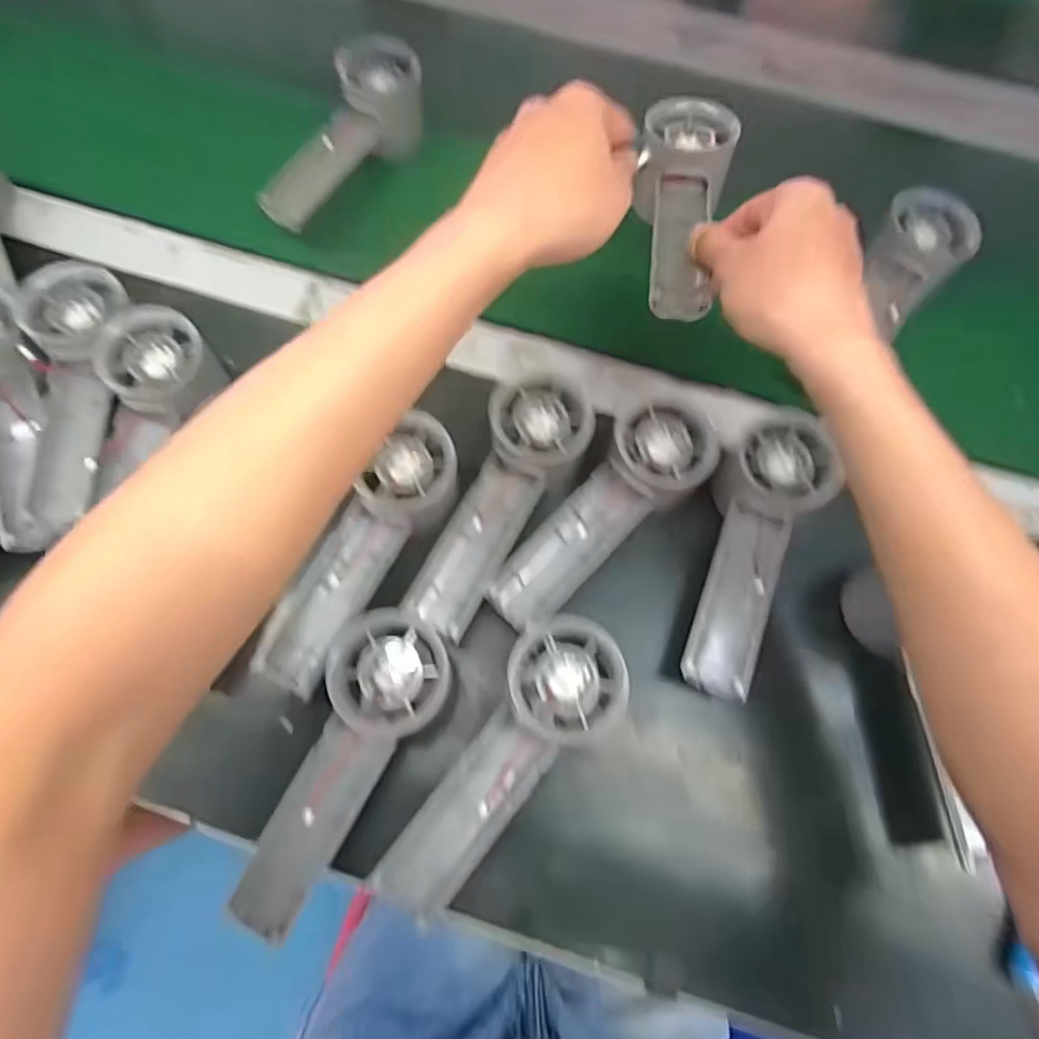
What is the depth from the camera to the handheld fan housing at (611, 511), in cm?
34.0
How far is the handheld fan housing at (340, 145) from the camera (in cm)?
44.5
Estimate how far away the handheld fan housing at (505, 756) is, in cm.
29.7
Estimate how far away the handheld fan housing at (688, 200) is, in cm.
35.8
